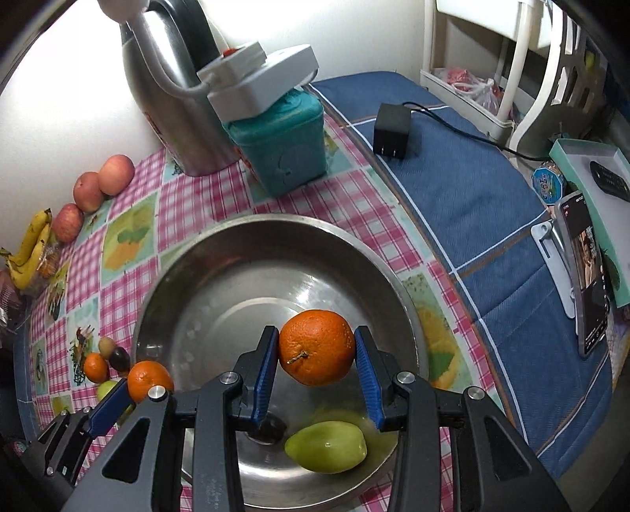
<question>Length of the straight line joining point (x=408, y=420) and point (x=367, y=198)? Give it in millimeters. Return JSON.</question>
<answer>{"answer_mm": 207}</answer>
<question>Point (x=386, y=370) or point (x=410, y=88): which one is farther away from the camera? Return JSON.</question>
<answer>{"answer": "point (x=410, y=88)"}</answer>
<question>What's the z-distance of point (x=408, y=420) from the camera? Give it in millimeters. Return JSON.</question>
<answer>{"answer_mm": 57}</answer>
